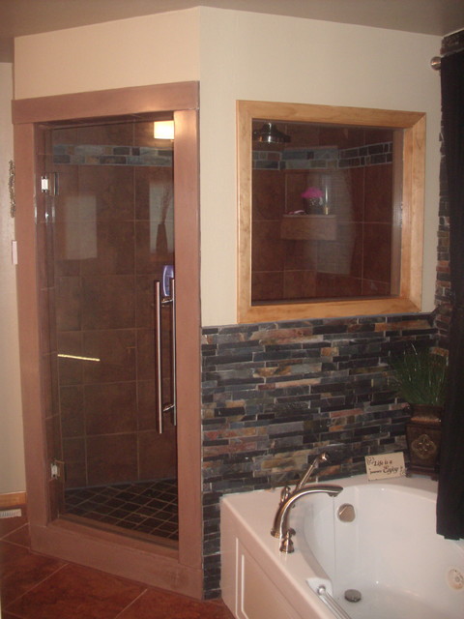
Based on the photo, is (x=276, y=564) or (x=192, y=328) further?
(x=192, y=328)

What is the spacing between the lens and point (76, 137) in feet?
9.57

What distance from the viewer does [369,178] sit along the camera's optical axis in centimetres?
287

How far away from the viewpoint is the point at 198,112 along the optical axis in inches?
98.7

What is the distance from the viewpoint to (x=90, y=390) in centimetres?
323

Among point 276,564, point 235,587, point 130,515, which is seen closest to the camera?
point 276,564

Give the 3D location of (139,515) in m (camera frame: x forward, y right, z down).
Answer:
(3.01, -0.43, 0.96)

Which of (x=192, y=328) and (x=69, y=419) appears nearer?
(x=192, y=328)

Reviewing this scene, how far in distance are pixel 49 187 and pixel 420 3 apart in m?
1.72

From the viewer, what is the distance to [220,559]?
2.71 meters

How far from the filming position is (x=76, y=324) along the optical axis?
3.16 metres

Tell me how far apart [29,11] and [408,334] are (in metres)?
2.06

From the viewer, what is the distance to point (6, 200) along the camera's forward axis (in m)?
3.30

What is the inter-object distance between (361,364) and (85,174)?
1577 mm

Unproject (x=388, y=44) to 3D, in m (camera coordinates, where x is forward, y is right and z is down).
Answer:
(2.73, 0.66, -1.12)

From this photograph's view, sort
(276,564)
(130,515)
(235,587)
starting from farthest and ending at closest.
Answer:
1. (130,515)
2. (235,587)
3. (276,564)

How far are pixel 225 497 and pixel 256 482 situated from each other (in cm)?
15

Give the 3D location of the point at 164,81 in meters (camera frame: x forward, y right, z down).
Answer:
(2.54, -0.26, -0.89)

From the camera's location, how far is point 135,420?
3.37m

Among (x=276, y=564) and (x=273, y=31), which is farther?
(x=273, y=31)

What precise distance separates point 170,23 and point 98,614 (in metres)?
2.35

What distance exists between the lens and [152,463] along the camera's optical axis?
3.25m

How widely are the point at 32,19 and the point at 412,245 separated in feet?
6.04
